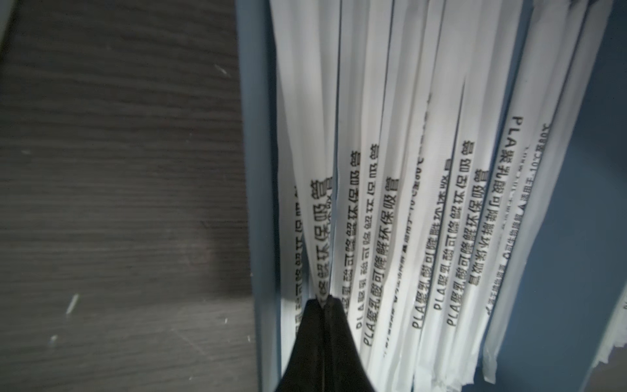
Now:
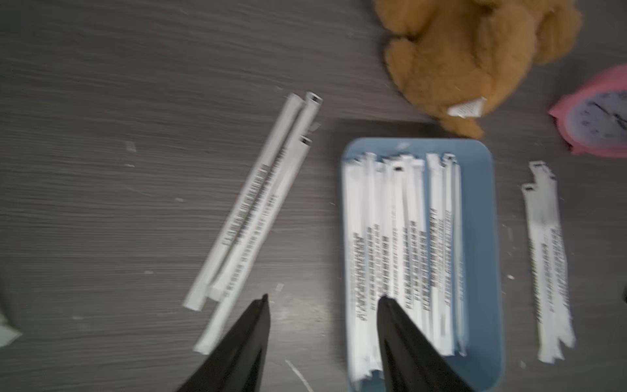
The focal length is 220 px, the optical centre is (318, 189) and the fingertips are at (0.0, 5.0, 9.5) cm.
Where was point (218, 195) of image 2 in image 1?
out of view
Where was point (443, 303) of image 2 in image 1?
[481, 312]
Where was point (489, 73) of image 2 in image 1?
out of view
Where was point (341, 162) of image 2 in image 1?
out of view
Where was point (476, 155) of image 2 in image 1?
out of view
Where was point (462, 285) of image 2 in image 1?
[520, 283]
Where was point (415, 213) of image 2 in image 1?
[479, 126]
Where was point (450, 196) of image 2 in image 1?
[560, 88]
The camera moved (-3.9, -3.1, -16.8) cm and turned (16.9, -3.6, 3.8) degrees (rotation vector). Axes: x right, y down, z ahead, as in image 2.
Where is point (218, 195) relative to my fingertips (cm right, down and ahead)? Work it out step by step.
In image 1: out of view, so can't triangulate
Estimated depth ≈ 23.6 cm
Right of the camera = (x − centre x) × depth / focal length = (218 − 318) × 23.6 / 220 = -10.7 cm
Down from the camera = (y − centre y) × depth / focal length = (195 − 189) × 23.6 / 220 = 0.6 cm
Offset = (right, down, depth) − fingertips = (-10.7, 0.6, 23.6) − (0.0, 5.0, 9.5) = (-10.7, -4.4, 14.1) cm
If I closed now, would that point be between the fingertips? no
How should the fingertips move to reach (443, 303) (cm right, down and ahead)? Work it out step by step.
In image 1: (481, 312)
Lens distortion: small
Corrected for the turn = (481, 312) rotated by (-16.9, 3.6, -3.8) degrees = (564, 413)
Parallax in x = 564 − 443 = 121 px
Pixels from centre = 564 − 318 = 246 px
Depth = (focal length × move right − pixels from centre × move ahead) / parallax = (220 × (-3.9) − 246 × (-16.8)) / 121 = (-858 − (-4132.8)) / 121 = 3274.8 / 121 = 27.1 cm
Right of the camera ≈ 15.5 cm
Down from the camera ≈ 13.1 cm
Offset = (right, down, depth) − fingertips = (15.5, 13.1, 27.1) − (0.0, 5.0, 9.5) = (15.5, 8.1, 17.6) cm
If I closed now, would that point be between the fingertips? no
